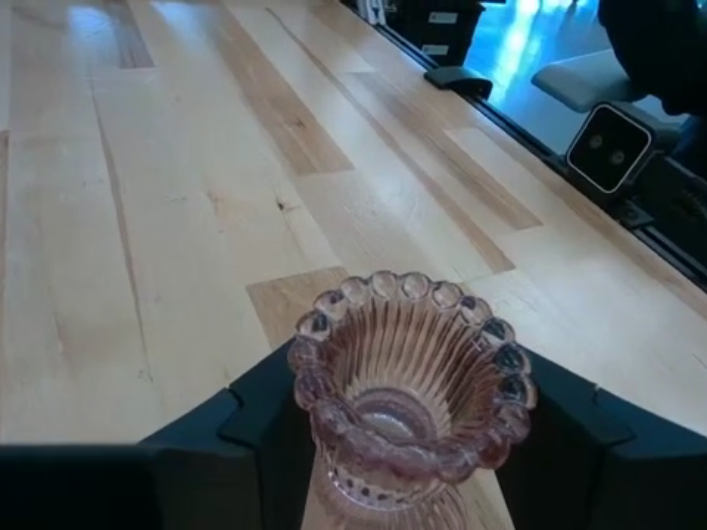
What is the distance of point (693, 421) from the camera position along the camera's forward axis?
7.72 inches

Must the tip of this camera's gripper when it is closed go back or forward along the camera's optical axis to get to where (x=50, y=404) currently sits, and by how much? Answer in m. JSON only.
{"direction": "forward", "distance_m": 0.049}

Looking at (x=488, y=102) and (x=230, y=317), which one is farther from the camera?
(x=488, y=102)

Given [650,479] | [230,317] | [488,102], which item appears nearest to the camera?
[650,479]

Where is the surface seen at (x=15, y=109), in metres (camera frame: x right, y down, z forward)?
(-0.203, -0.093, 0.285)

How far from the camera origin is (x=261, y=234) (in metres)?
0.239

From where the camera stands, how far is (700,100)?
2.039ft

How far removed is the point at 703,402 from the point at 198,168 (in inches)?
10.83

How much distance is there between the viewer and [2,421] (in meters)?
0.151

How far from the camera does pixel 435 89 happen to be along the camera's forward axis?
16.50 inches

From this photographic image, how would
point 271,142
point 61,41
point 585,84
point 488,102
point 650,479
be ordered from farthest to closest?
point 585,84, point 488,102, point 61,41, point 271,142, point 650,479

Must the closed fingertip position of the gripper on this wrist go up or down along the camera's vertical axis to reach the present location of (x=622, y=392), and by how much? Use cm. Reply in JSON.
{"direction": "down", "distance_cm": 3.4}

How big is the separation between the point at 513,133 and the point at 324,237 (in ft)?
0.698

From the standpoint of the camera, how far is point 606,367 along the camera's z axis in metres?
0.210

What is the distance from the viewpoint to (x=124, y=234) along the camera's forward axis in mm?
223

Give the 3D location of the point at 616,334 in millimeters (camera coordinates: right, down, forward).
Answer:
(126, 34, 227)

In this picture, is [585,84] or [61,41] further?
[585,84]

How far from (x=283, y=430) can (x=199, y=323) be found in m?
0.134

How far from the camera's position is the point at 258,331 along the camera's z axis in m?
0.194

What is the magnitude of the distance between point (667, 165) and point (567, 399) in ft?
0.901

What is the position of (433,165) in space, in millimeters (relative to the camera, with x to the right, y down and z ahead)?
(53, -66, 317)

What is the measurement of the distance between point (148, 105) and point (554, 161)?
283mm

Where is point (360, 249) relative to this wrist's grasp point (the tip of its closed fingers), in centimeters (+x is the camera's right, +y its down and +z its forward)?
(-0.7, -2.8, 13.3)

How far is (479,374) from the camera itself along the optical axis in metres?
0.084

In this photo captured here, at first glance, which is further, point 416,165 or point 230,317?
point 416,165

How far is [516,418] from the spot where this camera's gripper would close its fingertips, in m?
0.041

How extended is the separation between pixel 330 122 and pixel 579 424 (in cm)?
30.5
